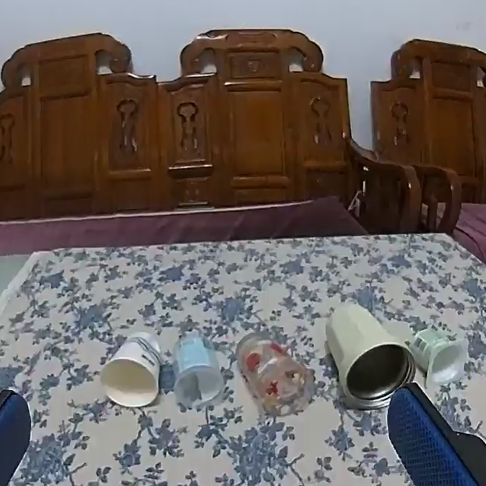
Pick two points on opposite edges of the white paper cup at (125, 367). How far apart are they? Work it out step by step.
Physical span: about 6.5 cm
Opposite edges: (104, 365), (159, 371)
Span in the image = sqrt((159 - 104)^2 + (371 - 365)^2) = 55 px
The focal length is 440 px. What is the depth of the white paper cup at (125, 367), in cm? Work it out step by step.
Depth = focal length * physical span / span in the image = 440 * 6.5 / 55 = 52.0 cm
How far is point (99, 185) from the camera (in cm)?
158.1
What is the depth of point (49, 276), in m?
0.83
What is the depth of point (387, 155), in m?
1.57
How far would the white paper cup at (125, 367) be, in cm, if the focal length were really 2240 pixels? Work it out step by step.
Depth = focal length * physical span / span in the image = 2240 * 6.5 / 55 = 264.7 cm
